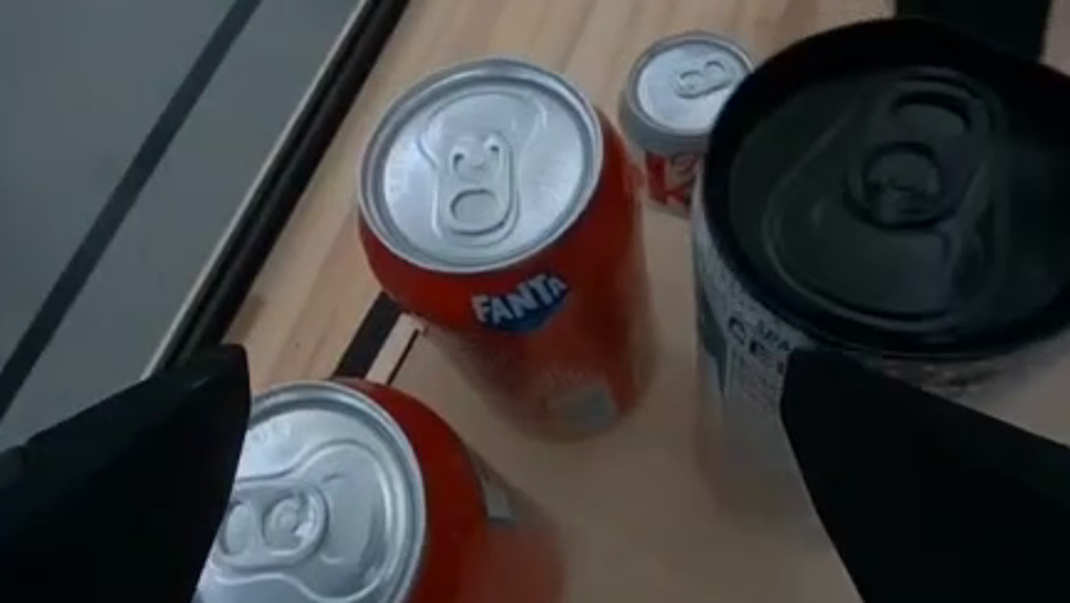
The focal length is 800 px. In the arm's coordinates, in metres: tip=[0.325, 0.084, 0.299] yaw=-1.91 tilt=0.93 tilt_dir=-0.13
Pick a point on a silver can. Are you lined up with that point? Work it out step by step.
Silver can: pixel (685, 77)
Spot straight below the gripper: (628, 579)
Offset right in the picture ~ 0.046 m
Offset up in the picture ~ 0.197 m
Picture right, in the arm's axes = (cos(yaw), sin(yaw)) = (cos(-1.91), sin(-1.91)) = (-0.333, -0.943)
Picture up, in the arm's axes = (-sin(yaw), cos(yaw)) = (0.943, -0.333)
Move = offset right * picture right + offset up * picture up = 0.046 * (-0.333, -0.943) + 0.197 * (0.943, -0.333) = (0.170, -0.109) m
Target = tip + move = (0.325, 0.084) + (0.170, -0.109) = (0.495, -0.025) m
Length of the move = sqrt(0.170**2 + (-0.109)**2) = 0.202 m
Lined up (within 0.02 m)? 0.202 >= 0.02, so no
